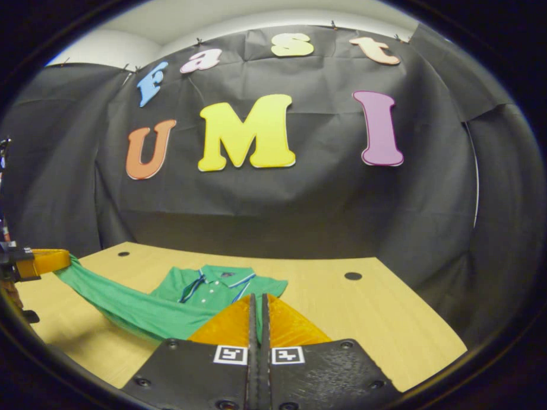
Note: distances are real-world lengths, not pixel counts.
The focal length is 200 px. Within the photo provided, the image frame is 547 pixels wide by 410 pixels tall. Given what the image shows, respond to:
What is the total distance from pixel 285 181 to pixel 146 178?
588mm

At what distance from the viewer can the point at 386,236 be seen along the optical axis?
58.1cm

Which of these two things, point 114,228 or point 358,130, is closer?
point 358,130

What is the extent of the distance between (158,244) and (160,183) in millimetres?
302

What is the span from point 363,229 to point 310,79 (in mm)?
674

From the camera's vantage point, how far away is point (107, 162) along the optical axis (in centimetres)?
69.0

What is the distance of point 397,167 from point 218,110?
690 millimetres

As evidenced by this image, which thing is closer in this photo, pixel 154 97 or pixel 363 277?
pixel 363 277

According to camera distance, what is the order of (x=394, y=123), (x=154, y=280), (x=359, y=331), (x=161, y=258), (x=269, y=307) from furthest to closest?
(x=161, y=258), (x=394, y=123), (x=154, y=280), (x=359, y=331), (x=269, y=307)

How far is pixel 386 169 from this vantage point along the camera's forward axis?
536 millimetres

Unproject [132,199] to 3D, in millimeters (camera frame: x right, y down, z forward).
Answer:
(-633, -39, 689)

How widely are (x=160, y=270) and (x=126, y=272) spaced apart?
0.414 ft

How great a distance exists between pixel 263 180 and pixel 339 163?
0.821 feet

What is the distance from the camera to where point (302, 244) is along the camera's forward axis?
2.067ft

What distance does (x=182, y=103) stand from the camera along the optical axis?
0.69 m

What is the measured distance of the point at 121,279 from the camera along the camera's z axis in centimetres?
39.6

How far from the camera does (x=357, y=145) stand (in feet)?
1.77

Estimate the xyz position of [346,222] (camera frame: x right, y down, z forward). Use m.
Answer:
(0.242, 0.062, 0.593)

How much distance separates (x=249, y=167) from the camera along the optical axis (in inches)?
24.27

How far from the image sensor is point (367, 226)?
58.8 centimetres

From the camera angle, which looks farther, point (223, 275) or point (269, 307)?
point (223, 275)

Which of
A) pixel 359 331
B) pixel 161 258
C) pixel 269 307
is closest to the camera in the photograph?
pixel 269 307

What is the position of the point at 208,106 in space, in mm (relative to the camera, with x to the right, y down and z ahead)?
(-256, -463, 650)
